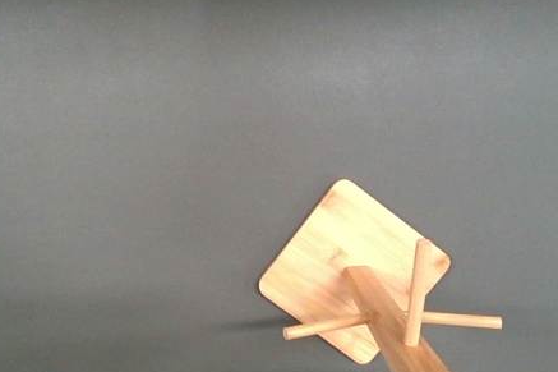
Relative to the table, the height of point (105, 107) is 0.0 cm.
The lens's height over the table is 55.4 cm.
